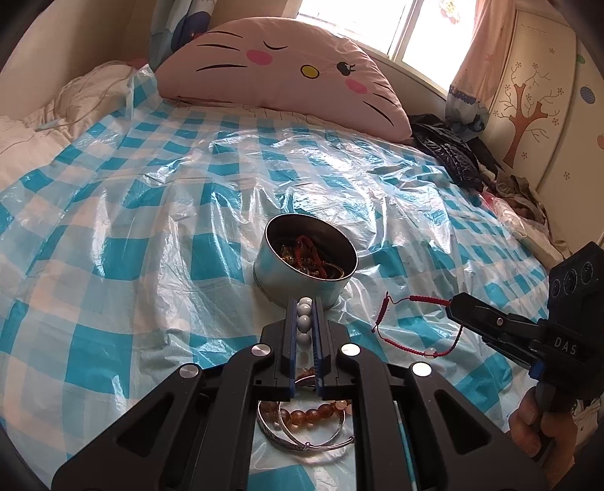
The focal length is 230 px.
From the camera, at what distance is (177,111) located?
57.9 centimetres

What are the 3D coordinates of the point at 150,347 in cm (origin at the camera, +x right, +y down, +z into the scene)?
(-11.1, 7.5, 13.4)

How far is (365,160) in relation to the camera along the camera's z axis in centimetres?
65.0

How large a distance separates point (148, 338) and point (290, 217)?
18.7 cm

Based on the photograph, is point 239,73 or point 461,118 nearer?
point 239,73

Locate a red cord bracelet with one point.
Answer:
[415,329]

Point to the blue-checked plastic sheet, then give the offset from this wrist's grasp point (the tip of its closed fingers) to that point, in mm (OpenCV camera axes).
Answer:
(151, 212), offset (-179, -76, 109)

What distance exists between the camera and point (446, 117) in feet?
3.61

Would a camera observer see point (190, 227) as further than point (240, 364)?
Yes

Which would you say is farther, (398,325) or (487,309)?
(398,325)

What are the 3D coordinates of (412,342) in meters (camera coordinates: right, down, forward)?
(0.115, 0.097, 0.203)

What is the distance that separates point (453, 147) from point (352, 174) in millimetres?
776

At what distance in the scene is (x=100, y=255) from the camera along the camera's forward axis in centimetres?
17.1

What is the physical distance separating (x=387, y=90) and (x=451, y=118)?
64.5cm

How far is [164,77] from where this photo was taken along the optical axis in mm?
540

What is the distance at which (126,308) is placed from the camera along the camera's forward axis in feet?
0.50

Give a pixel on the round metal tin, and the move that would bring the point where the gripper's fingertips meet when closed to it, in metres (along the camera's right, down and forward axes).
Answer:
[298,280], offset (-0.001, -0.007, 0.062)

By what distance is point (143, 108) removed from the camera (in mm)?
467

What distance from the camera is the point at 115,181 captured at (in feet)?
0.81

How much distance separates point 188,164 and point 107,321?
0.30 meters
